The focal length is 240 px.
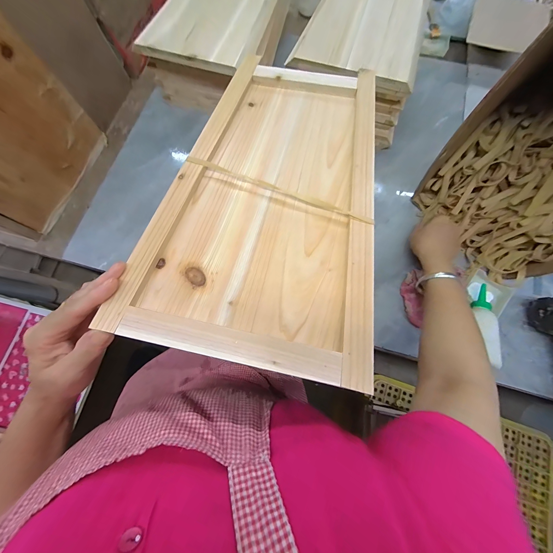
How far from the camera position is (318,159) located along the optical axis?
312 millimetres

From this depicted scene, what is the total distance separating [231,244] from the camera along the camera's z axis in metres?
0.263

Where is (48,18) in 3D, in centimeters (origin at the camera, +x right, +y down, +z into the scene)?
(-42.4, -48.1, 44.2)

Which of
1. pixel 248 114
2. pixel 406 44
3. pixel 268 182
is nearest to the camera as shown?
pixel 268 182

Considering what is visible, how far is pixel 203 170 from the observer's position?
0.974 ft

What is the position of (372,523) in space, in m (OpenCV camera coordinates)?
(0.057, 0.148, 0.142)

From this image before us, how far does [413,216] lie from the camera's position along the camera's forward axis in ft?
1.715

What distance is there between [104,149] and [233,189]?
1.746ft

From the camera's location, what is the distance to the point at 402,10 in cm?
49.0

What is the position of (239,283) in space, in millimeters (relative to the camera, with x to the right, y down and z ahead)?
(-38, 7, 245)

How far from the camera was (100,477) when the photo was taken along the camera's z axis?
7.05 inches

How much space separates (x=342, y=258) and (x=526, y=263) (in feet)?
1.438

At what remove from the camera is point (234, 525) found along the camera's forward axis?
6.16 inches

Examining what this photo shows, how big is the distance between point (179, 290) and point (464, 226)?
550mm

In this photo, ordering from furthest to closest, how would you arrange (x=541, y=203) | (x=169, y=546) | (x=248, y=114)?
(x=541, y=203) > (x=248, y=114) > (x=169, y=546)

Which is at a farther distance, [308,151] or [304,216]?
[308,151]

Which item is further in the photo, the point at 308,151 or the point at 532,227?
the point at 532,227

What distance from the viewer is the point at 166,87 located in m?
0.565

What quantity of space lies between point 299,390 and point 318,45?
2.296 ft

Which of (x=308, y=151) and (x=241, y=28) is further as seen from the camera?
(x=241, y=28)

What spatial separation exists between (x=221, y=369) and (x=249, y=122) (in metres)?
0.491

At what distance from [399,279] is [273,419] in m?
0.376

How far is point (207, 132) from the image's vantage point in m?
0.316
